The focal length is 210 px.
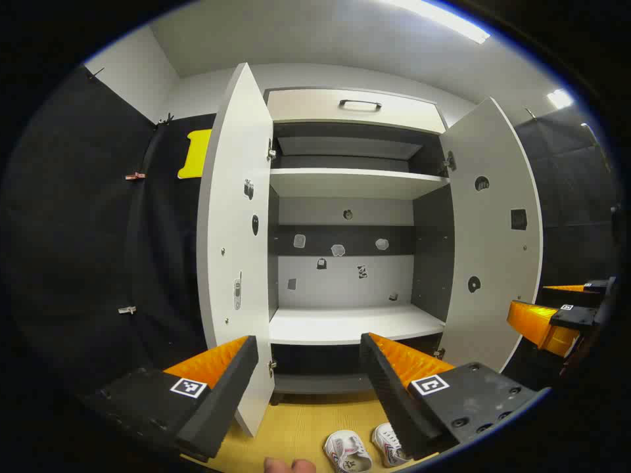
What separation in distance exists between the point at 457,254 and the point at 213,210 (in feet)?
1.722

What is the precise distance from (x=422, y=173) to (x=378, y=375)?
709mm

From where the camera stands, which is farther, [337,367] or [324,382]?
[337,367]

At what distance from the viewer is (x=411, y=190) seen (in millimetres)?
597

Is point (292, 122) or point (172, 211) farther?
point (172, 211)

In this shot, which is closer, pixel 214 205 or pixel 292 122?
pixel 214 205

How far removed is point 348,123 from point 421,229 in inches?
17.66

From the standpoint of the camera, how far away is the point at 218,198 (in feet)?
0.735

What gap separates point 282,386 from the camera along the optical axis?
44.1 centimetres

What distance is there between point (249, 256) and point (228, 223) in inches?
3.90

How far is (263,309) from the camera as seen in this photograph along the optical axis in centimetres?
40.8

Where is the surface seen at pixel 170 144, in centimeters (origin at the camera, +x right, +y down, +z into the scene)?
(-77.2, -57.2, 82.7)

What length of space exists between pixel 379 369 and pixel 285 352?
0.688 meters

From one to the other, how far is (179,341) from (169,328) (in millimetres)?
92

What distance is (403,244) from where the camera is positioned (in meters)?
0.724

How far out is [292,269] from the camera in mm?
710

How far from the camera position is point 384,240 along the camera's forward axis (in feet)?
2.373

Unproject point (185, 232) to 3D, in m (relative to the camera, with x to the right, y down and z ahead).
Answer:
(-0.580, -0.023, 0.808)

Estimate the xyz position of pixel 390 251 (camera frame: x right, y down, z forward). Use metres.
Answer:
(0.272, 0.060, 0.722)

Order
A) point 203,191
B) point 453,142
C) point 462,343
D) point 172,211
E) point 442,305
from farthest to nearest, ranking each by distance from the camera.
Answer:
point 172,211, point 442,305, point 453,142, point 462,343, point 203,191

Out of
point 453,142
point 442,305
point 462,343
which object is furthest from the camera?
point 442,305

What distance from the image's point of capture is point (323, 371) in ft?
1.725

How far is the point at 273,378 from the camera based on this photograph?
1.474 feet
